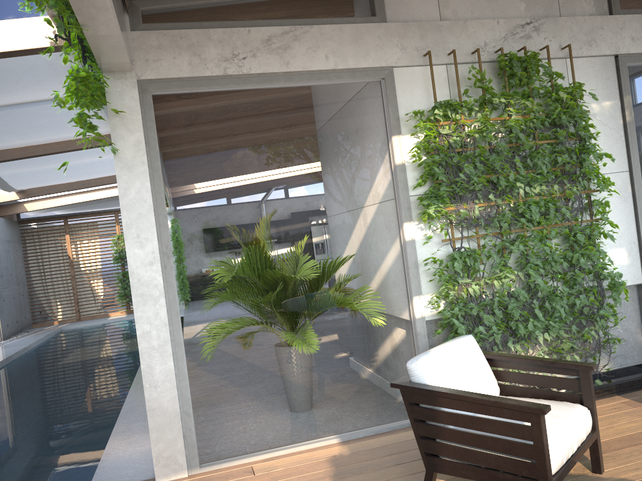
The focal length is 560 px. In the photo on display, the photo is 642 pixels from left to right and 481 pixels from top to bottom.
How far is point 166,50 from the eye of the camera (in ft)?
12.2

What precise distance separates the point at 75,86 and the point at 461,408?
9.15ft

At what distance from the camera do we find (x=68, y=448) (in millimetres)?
4863

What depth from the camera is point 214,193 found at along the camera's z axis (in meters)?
3.83

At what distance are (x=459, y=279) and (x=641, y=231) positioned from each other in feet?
5.80

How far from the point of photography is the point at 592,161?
4.54 metres

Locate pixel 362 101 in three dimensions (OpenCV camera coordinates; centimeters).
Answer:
(31, -103, 410)

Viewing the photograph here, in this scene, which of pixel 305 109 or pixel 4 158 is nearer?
pixel 305 109

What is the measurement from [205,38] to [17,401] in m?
5.54

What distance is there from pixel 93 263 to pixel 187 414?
14.3 m

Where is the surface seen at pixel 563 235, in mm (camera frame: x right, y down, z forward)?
(1911, -42, 4374)

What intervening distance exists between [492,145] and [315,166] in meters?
1.35

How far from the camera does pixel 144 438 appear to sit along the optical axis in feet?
15.3

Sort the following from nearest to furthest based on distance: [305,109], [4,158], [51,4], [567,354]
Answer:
[51,4] < [305,109] < [567,354] < [4,158]

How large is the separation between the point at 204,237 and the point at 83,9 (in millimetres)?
1599

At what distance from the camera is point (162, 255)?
146 inches

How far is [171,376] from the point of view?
3.67 metres

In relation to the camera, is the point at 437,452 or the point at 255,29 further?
the point at 255,29

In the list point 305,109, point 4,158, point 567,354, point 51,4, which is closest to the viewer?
point 51,4

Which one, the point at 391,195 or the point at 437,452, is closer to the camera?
the point at 437,452

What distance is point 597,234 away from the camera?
4233mm

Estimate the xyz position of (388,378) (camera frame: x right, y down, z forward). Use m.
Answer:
(0.50, 1.02, 4.09)

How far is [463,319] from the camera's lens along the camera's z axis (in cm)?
403
